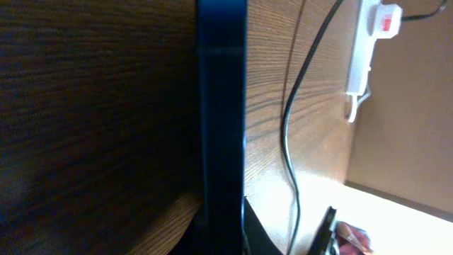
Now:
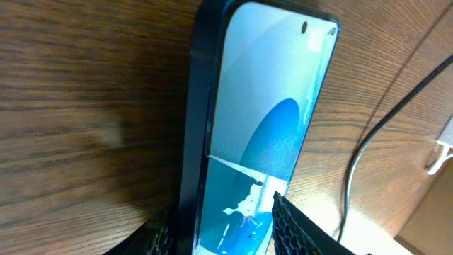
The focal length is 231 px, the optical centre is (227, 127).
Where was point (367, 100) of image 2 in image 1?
[276, 77]
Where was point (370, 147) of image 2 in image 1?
[295, 118]
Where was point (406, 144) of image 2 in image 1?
[324, 104]
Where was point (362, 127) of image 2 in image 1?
[279, 103]
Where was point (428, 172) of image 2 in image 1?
[349, 120]
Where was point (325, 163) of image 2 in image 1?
[259, 148]
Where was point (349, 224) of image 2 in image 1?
[304, 191]
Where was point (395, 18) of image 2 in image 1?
out of view
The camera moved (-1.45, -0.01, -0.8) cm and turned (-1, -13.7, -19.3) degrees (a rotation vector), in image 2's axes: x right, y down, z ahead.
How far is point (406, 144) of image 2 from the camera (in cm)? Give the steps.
In image 1: (324, 104)
Lens distortion: small
Without the rotation = (324, 104) rotated by (1, 13.7, 19.3) degrees = (400, 145)
Shift in x = 400 - 406 = -6 px, too small to triangulate
Depth ≈ 26.1 cm
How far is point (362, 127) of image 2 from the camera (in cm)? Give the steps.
In image 1: (279, 103)
Lens distortion: small
Without the rotation = (279, 103) rotated by (1, 13.7, 19.3) degrees = (347, 127)
Shift in x = 347 - 362 = -15 px
Pixels from centre = 347 - 227 = 120 px
Depth = (focal length * move right - pixels from centre * move ahead) / shift = (231 * (-1.45) - 120 * (-0.8)) / (-15) = (-334.95 - (-96)) / (-15) = -238.95 / (-15) = 15.9 cm
